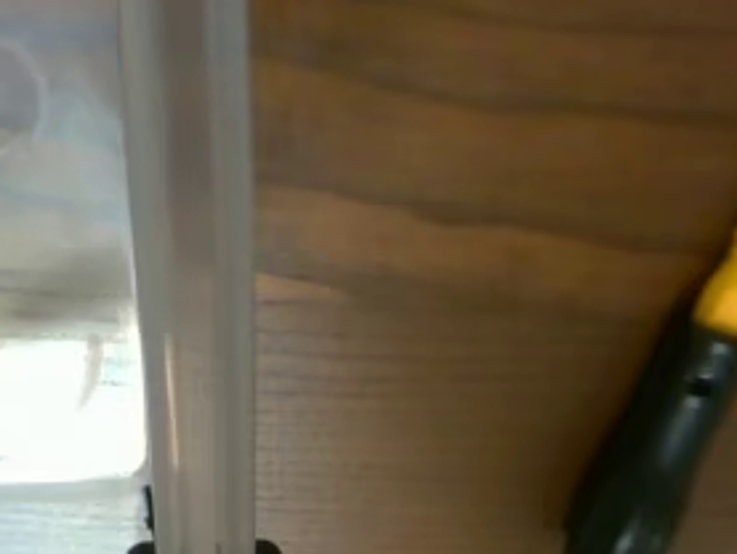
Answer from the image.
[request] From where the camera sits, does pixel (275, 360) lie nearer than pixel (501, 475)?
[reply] Yes.
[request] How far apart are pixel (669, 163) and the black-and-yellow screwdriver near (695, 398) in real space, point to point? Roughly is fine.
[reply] 5 centimetres.
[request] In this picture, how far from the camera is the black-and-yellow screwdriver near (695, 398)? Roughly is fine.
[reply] 21 centimetres.
